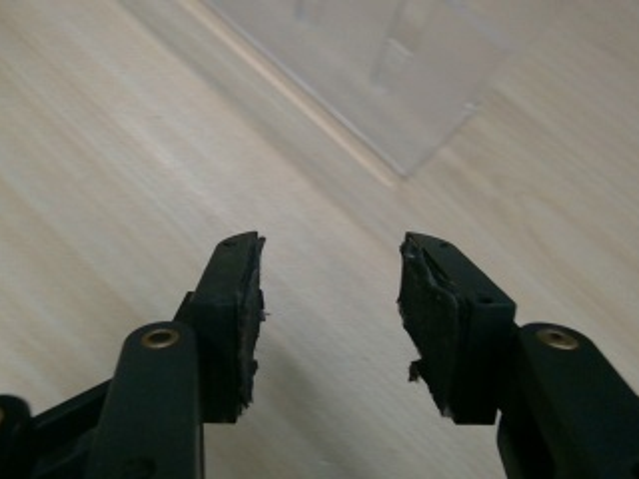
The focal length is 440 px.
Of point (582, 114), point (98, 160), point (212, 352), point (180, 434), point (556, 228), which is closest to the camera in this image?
point (180, 434)

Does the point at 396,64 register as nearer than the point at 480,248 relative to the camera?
Yes

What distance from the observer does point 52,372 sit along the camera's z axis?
0.383ft

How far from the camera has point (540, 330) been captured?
7.1 cm

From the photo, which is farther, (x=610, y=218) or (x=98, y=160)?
(x=610, y=218)

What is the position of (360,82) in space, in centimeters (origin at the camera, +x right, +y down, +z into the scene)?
(1.6, -6.2, 17.4)

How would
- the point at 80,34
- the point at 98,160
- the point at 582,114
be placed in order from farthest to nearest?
the point at 582,114
the point at 80,34
the point at 98,160

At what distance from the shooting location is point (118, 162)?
0.150m

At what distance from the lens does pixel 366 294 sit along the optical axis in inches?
6.20

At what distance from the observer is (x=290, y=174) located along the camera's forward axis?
0.170m

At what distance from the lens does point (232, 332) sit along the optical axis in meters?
0.072

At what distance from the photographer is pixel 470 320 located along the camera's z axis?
72 millimetres

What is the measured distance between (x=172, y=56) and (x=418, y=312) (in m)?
0.151

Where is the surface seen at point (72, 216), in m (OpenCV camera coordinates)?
(-0.081, -0.008, 0.137)

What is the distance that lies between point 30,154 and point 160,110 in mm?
48

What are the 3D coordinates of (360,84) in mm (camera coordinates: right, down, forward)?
(16, -62, 175)

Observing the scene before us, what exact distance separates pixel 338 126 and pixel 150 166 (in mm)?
81

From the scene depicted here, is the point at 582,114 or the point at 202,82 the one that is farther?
the point at 582,114

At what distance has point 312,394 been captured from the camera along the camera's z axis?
0.137 m

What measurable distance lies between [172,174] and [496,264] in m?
0.132

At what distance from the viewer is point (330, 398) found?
0.138 metres

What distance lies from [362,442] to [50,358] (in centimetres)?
9.5

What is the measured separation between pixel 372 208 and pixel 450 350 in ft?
0.340
